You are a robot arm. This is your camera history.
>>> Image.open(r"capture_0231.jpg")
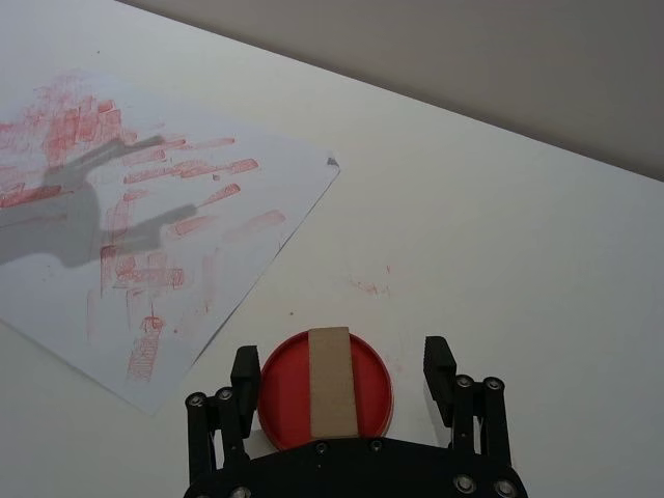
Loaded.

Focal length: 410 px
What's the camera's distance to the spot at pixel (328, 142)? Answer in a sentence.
I'd estimate 319mm.
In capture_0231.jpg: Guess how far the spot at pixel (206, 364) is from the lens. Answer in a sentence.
I'd say 215mm.
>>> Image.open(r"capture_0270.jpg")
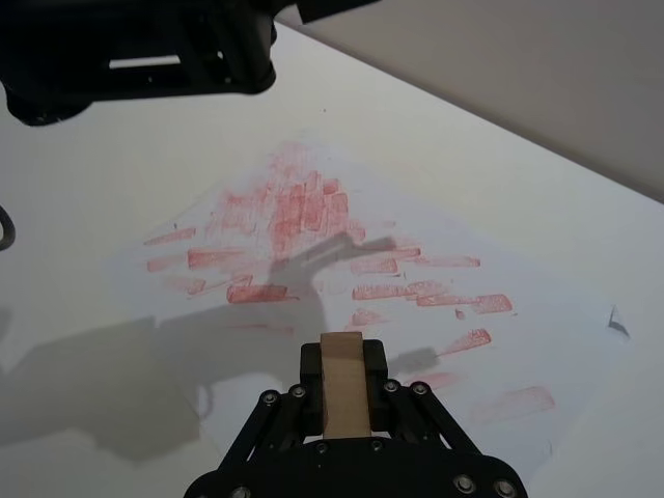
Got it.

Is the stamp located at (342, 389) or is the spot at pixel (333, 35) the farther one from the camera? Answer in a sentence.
That would be the spot at pixel (333, 35).
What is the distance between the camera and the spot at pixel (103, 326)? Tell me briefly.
Estimated at 272mm.
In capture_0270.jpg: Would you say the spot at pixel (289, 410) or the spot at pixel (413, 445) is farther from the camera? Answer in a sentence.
The spot at pixel (289, 410) is the more distant one.
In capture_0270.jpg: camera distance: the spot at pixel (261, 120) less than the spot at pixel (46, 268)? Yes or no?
no
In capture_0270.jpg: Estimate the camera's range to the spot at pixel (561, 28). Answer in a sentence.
The spot at pixel (561, 28) sits about 269mm away.
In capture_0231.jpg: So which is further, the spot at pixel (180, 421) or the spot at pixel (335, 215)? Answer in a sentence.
The spot at pixel (335, 215) is more distant.
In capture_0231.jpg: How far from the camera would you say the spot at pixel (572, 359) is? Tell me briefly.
Close to 218mm.
